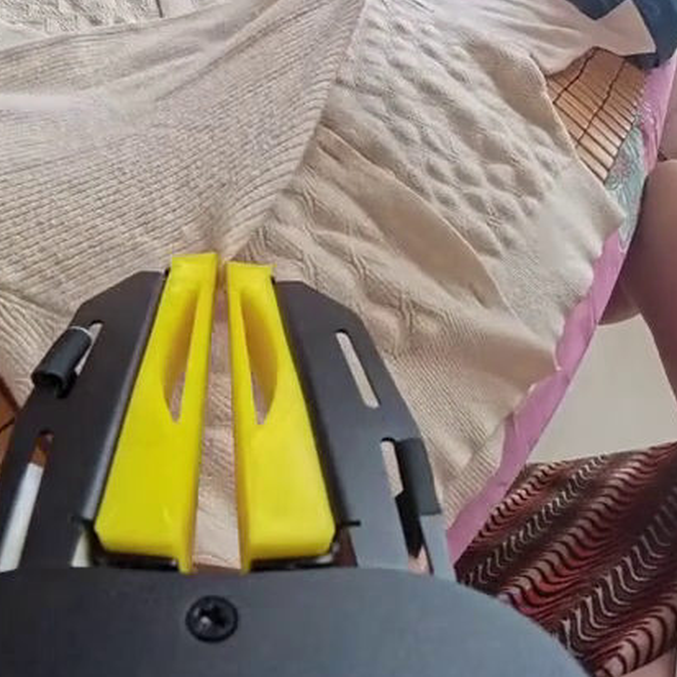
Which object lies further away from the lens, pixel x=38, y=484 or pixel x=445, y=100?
pixel x=445, y=100
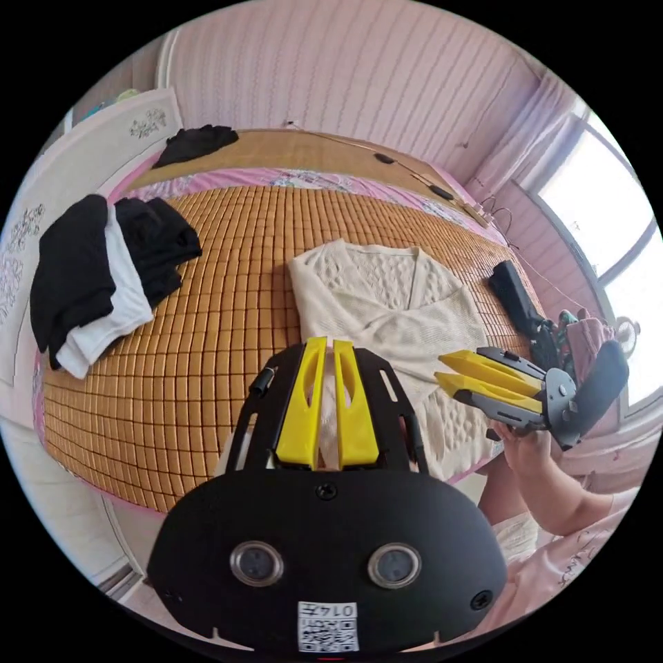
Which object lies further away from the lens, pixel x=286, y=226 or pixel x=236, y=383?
pixel x=286, y=226
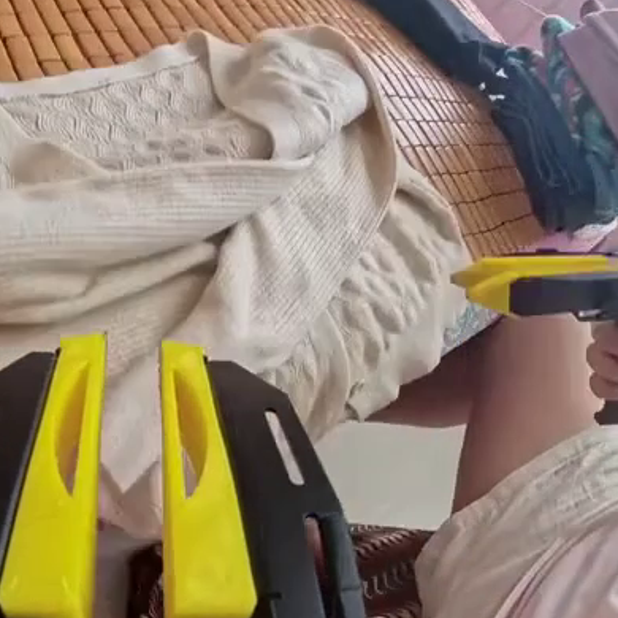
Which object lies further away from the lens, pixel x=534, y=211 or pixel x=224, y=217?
pixel x=534, y=211
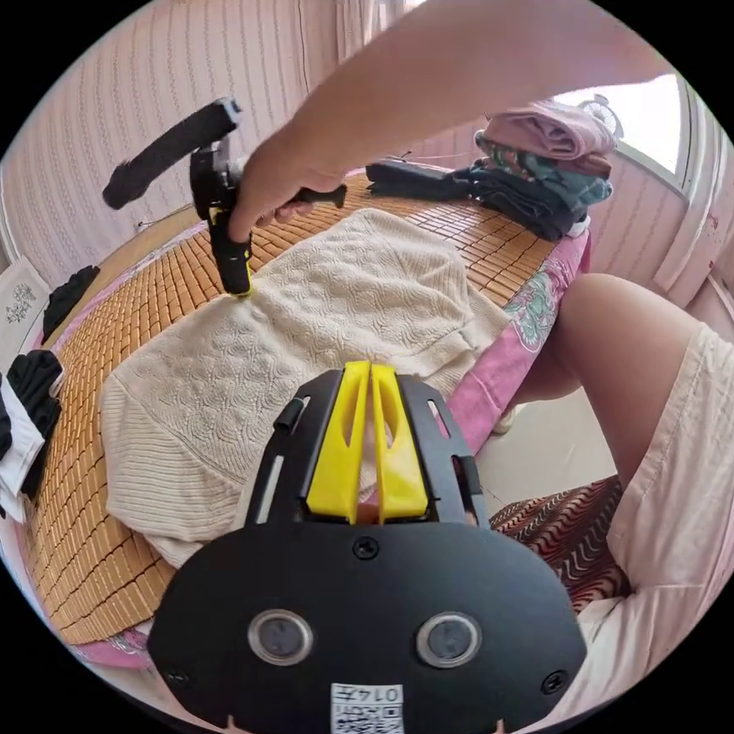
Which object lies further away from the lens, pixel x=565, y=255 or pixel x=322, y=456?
pixel x=565, y=255
